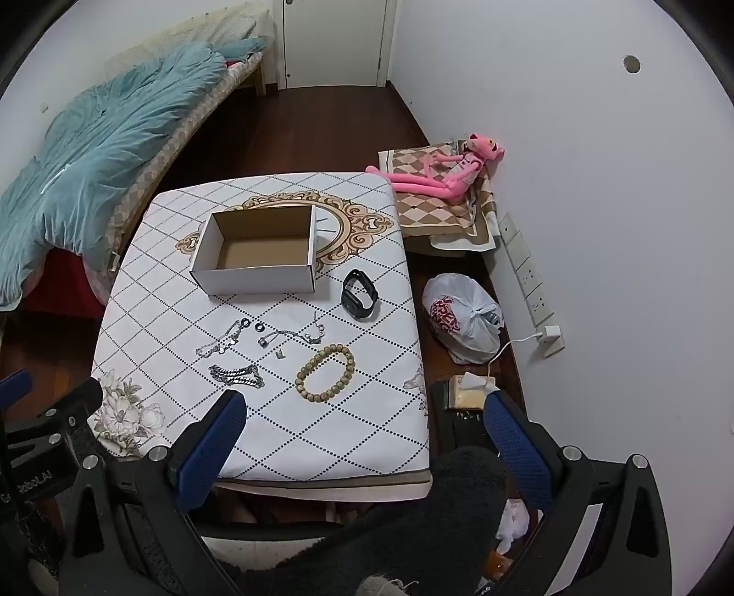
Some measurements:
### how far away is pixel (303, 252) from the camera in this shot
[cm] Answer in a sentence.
In this image, the depth of pixel (303, 252) is roughly 45.2 cm.

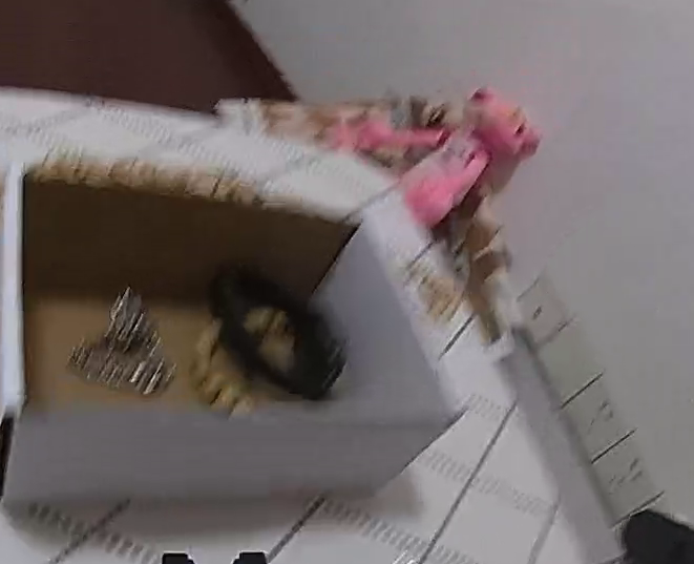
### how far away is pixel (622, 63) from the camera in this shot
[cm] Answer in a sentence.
In this image, the depth of pixel (622, 63) is roughly 80.9 cm.

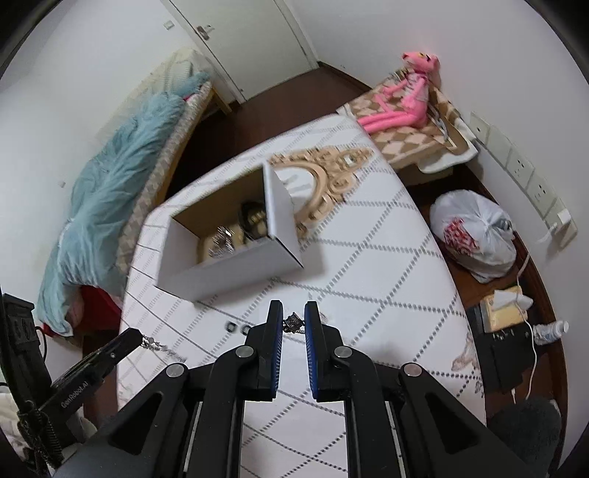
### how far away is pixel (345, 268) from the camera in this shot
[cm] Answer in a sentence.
In this image, the depth of pixel (345, 268) is roughly 23.5 cm.

